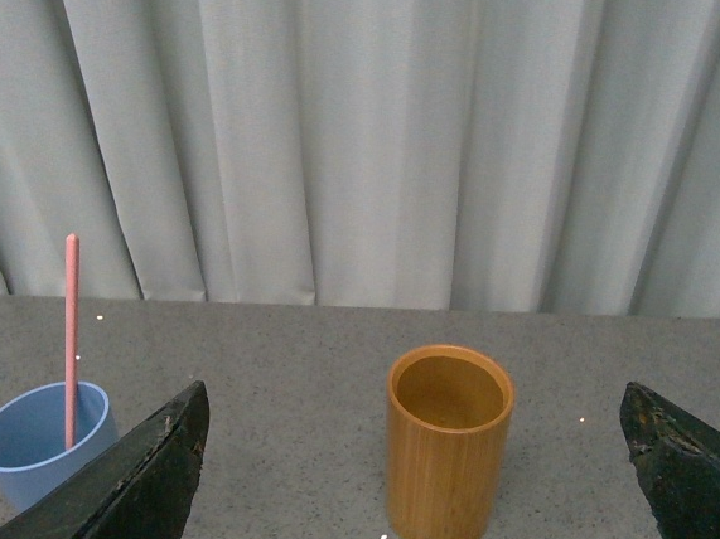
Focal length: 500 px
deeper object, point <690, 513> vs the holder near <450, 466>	holder near <450, 466>
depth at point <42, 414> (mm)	353
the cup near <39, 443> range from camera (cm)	35
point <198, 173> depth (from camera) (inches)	23
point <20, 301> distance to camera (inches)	25
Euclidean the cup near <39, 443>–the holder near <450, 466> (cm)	29
